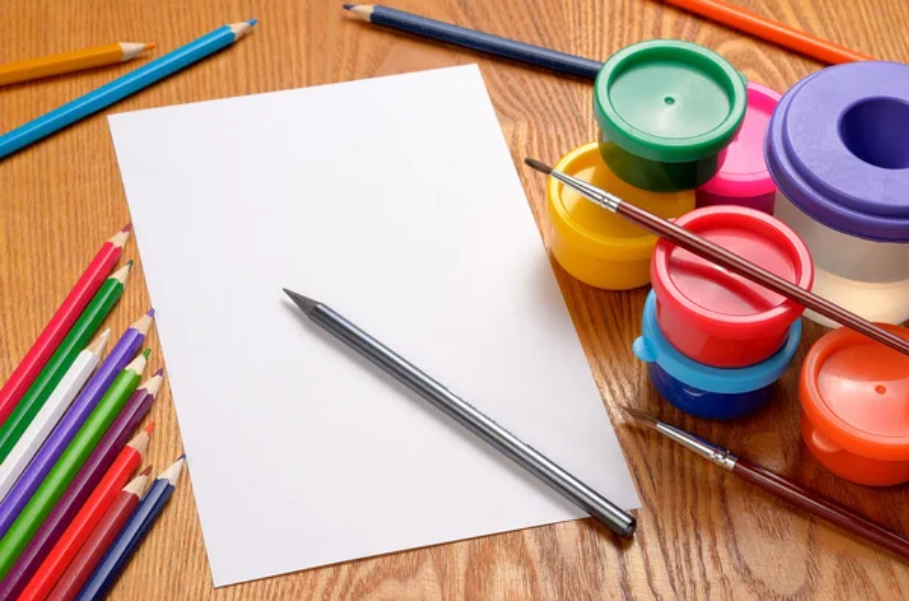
- Euclidean the red lid paint jar located at x=726, y=295–the yellow lid paint jar located at x=602, y=229 (centimetres): 6.5
- true distance the pink paint jar located at x=746, y=159 to the paint jar located at x=708, y=379 (centimetres): 9.5
- width of the red lid paint jar located at x=726, y=295 in scene (centimetres): 5.1
- viewer distance to the pink paint jar located at x=746, y=159 (centimetres): 64.9
- estimated width of the blank white paper sheet (centimetres): 14.5
- grip width for the yellow lid paint jar located at x=602, y=229 (centimetres): 5.4
- the green lid paint jar located at x=667, y=114_width (centimetres): 5.3
